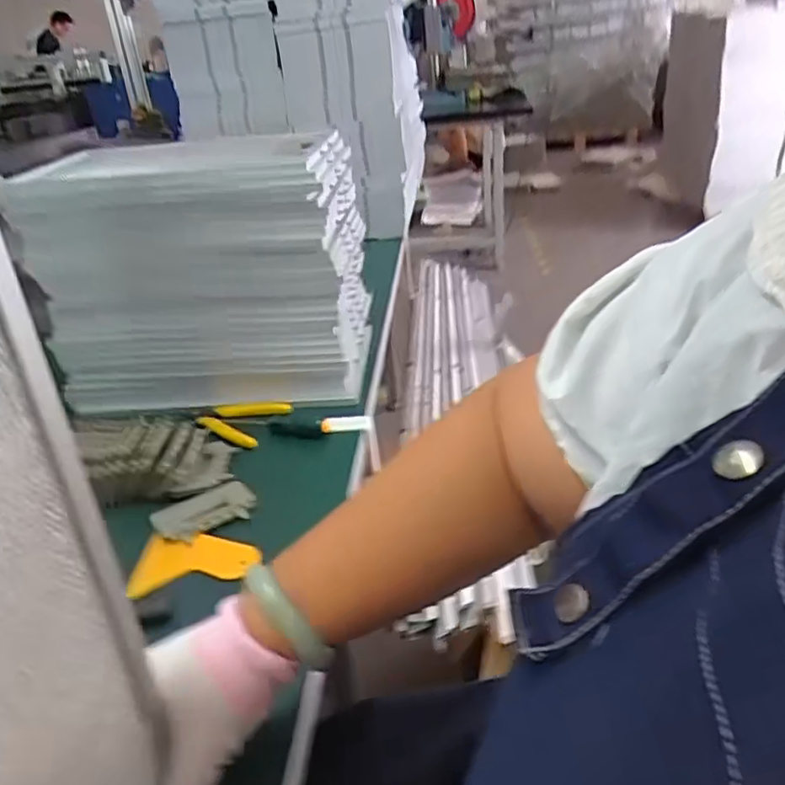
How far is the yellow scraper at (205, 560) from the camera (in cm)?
54.5
